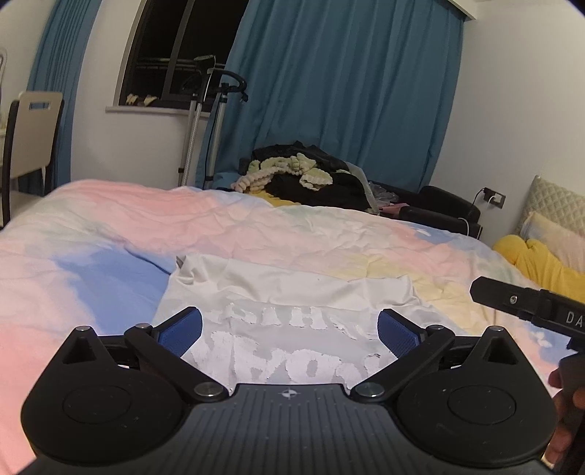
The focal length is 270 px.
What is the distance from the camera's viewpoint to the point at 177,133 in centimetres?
147.8

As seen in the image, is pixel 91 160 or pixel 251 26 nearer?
pixel 251 26

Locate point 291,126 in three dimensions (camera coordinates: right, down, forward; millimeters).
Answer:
(8, -739, 1612)

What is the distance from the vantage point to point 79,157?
1.35 metres

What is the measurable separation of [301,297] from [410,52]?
2009 millimetres

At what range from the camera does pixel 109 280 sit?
0.946 feet

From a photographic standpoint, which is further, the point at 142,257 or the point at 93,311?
the point at 142,257

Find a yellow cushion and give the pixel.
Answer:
(538,261)

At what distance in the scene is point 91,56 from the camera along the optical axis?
1.08 metres

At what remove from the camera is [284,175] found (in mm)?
1405

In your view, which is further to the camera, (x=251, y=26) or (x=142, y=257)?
(x=251, y=26)

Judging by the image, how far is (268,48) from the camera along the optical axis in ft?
4.31

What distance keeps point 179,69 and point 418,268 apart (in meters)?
1.74

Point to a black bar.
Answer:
(527, 301)

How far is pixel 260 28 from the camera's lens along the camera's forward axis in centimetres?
124.7

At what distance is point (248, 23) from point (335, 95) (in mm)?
716

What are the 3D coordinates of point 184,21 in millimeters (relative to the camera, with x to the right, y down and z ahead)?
(-683, -1441, 1227)

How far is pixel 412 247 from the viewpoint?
69.5cm

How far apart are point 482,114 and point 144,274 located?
6.912 feet
